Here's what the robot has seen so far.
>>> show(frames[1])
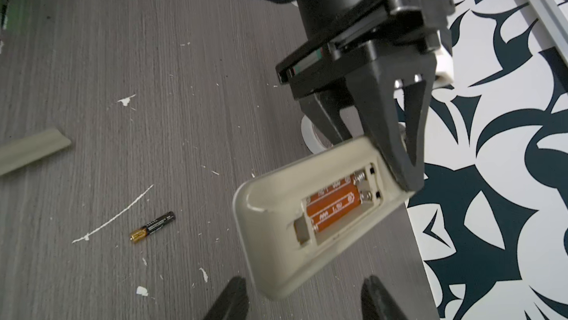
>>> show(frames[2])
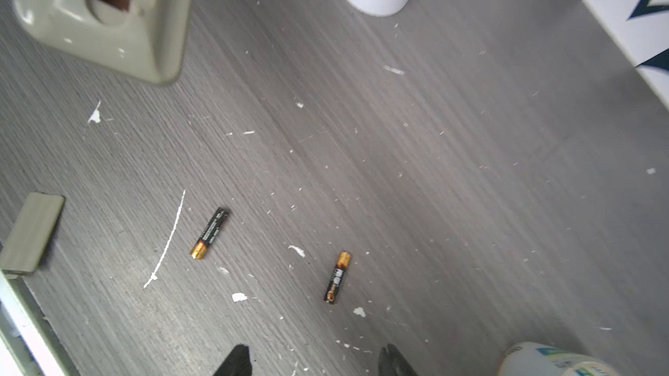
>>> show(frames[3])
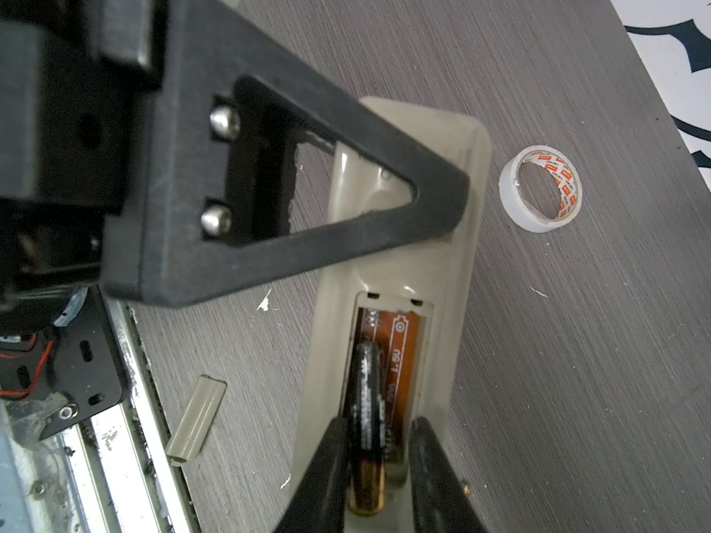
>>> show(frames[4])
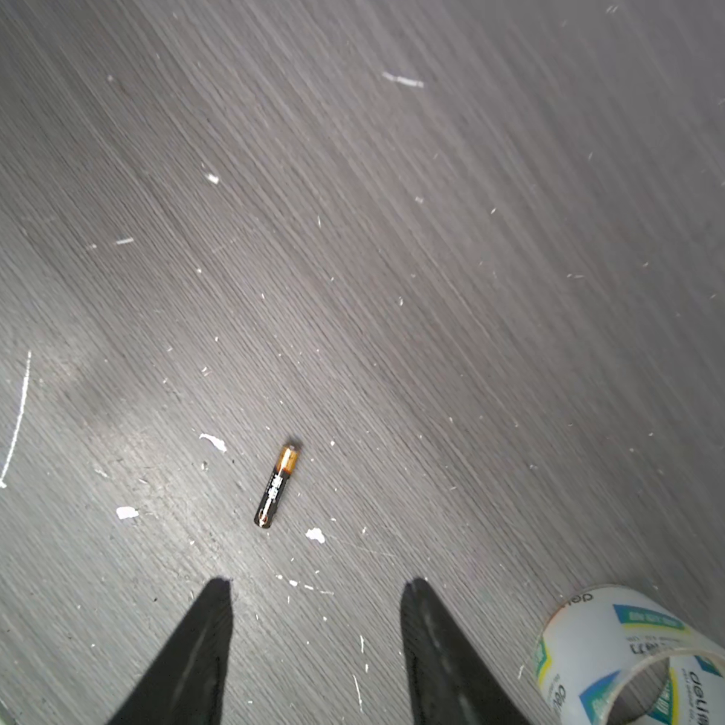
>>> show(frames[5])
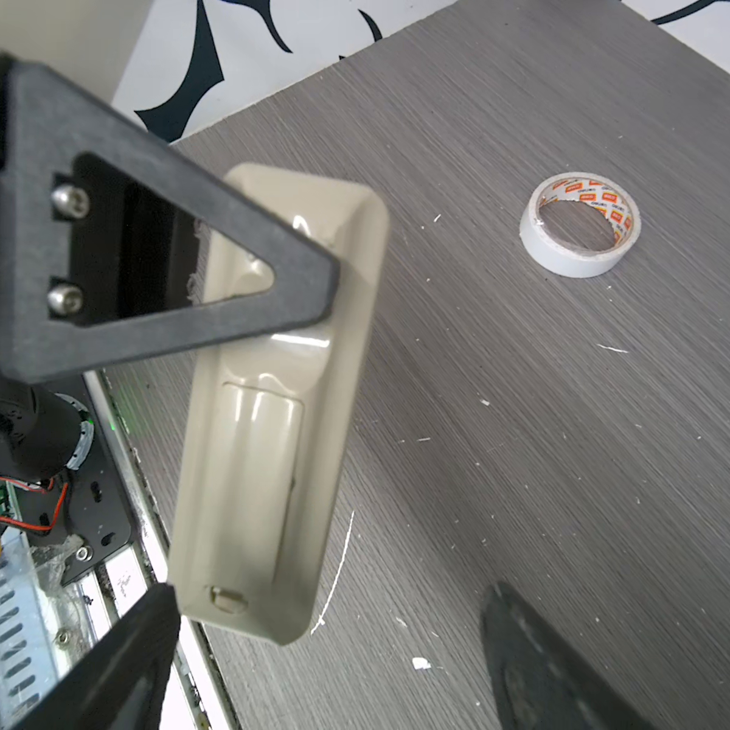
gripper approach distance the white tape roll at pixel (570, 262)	287 millimetres
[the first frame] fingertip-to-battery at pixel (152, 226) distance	238 millimetres
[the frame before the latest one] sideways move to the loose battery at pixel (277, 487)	21 millimetres left
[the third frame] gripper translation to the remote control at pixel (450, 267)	22 millimetres right, 39 millimetres up, 23 millimetres forward
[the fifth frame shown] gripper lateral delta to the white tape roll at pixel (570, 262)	208 millimetres right
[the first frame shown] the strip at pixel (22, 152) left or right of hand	left
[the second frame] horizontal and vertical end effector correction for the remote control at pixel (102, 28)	73 millimetres left, 101 millimetres up
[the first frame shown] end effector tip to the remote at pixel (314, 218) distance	33 millimetres
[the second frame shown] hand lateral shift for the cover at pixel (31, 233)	213 millimetres left
